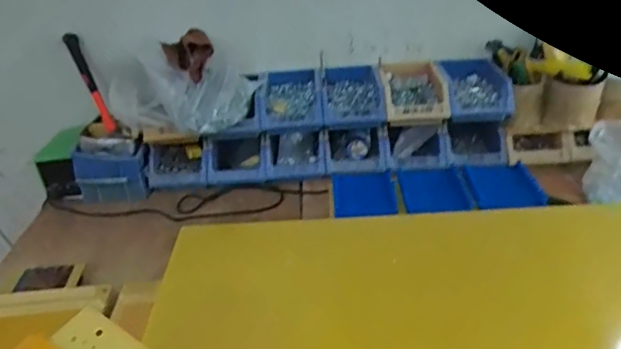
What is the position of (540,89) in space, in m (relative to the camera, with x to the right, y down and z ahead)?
(0.486, -0.179, 1.137)

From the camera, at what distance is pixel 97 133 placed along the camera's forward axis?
1.181m

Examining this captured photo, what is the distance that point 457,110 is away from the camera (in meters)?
1.087

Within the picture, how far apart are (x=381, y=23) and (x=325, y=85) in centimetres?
19.3

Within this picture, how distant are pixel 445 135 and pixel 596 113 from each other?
1.011 ft

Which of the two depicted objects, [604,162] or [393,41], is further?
[393,41]

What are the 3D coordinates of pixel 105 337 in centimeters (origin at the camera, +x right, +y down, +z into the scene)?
(-17.1, 13.6, 44.5)

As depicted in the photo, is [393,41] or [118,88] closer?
[118,88]

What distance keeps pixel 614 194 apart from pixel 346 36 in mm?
630

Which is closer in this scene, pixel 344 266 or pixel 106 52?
pixel 344 266

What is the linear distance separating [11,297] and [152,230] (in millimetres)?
301

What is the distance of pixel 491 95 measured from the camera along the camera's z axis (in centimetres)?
115.0

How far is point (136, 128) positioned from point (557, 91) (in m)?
0.875

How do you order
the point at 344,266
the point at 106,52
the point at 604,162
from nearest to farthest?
the point at 344,266 → the point at 604,162 → the point at 106,52

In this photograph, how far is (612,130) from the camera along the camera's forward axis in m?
1.053

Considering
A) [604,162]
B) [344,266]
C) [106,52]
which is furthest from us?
[106,52]

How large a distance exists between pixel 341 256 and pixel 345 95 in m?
0.530

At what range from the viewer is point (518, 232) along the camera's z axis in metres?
0.783

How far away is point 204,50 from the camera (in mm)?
1050

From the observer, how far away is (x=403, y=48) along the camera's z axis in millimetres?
1246

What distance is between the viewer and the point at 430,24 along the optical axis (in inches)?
48.59

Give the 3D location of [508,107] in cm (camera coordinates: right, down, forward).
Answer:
(40.2, -13.6, 109.3)

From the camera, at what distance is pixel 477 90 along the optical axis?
1.178 meters
